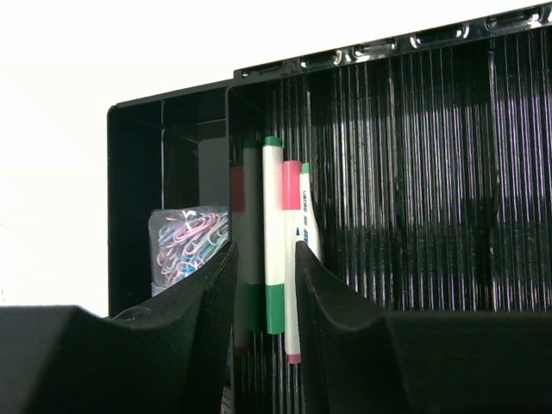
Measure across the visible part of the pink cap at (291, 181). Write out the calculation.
Real size ≈ 2.9 cm
Endpoints: (290, 209), (292, 160)
Apparent size = √((292 - 290)² + (209 - 160)²) = 49 px
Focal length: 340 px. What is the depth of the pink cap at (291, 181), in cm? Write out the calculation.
Distance from the camera = focal length · real size / apparent size = 340 · 2.9 / 49 = 20.1 cm
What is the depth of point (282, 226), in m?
0.207
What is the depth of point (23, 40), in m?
0.330
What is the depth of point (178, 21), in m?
0.261
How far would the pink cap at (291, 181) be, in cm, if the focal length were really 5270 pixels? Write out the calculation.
Distance from the camera = focal length · real size / apparent size = 5270 · 2.9 / 49 = 311.9 cm
